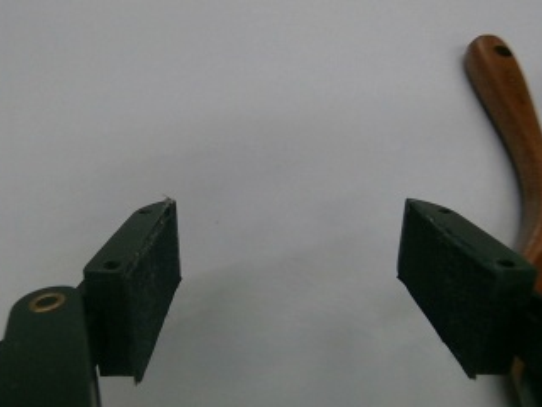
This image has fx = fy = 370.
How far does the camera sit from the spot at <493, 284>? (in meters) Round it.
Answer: 0.07 meters.
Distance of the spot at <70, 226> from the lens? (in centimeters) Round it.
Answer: 13 centimeters.
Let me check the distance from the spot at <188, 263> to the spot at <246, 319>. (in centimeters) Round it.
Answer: 3 centimeters.
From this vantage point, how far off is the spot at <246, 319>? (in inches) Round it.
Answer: 5 inches.
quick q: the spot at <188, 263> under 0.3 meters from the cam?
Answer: Yes.
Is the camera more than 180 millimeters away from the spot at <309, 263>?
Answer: No.
